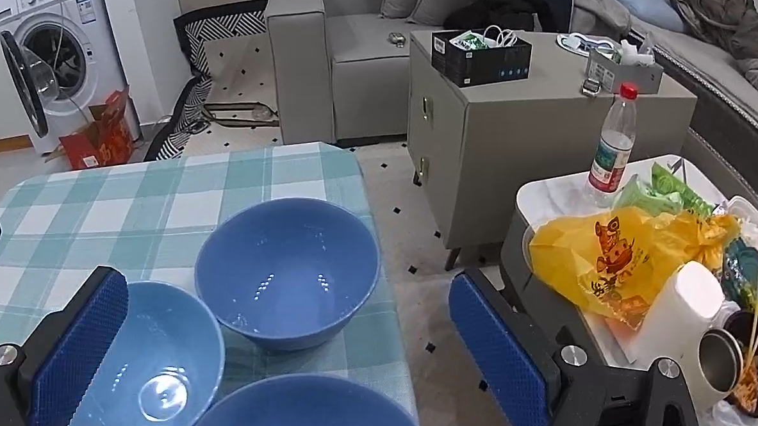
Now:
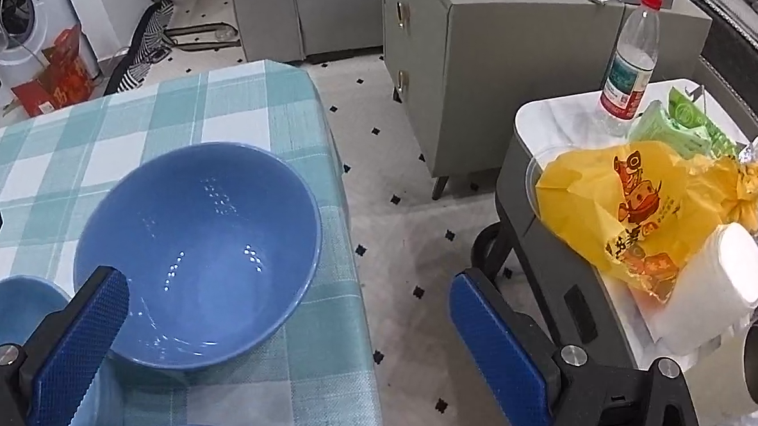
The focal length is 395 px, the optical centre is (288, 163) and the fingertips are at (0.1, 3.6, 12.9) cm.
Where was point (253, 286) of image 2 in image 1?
[319, 303]
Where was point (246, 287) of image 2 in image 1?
[313, 304]
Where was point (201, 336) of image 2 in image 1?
[276, 333]
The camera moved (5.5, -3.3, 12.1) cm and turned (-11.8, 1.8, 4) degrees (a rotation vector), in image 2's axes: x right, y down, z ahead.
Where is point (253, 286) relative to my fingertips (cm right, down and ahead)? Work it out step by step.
Same point in image 1: (319, 303)
Lens distortion: too large to triangulate
Depth ≈ 27.9 cm
Right of the camera ≈ -2.6 cm
Down from the camera ≈ 9.0 cm
From the fingertips = (right, down, depth) − fingertips = (-2.6, 9.0, 27.9) − (0.1, 3.6, 12.9) = (-2.7, 5.4, 15.0) cm
Between the fingers? no
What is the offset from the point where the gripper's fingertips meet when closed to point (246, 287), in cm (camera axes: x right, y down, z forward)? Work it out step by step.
Same point in image 1: (313, 304)
Lens distortion: small
With the camera's turn undone = (313, 304) rotated by (11.8, -1.8, -4) degrees = (306, 216)
Shift in y = 216 − 287 = -71 px
Pixels from centre = 216 − 163 = 53 px
Depth = (focal length × move down − pixels from centre × move ahead) / shift = (395 × (-3.3) − 53 × 12.1) / (-71) = (-1303.5 − 641.3) / (-71) = -1944.8 / (-71) = 27.4 cm
Right of the camera ≈ -3.0 cm
Down from the camera ≈ 8.9 cm
From the fingertips = (right, down, depth) − fingertips = (-3.0, 8.9, 27.4) − (0.1, 3.6, 12.9) = (-3.1, 5.3, 14.5) cm
Between the fingers? no
